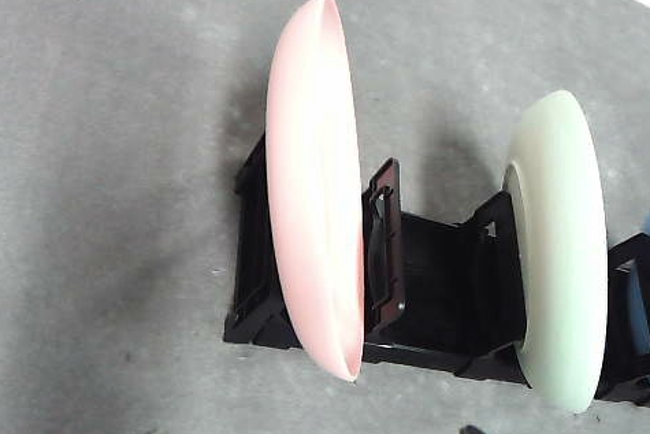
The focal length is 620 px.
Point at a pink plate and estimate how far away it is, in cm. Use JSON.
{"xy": [312, 164], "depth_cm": 25.6}
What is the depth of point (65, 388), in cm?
33.2
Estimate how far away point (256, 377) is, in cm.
37.8
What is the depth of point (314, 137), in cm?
25.7
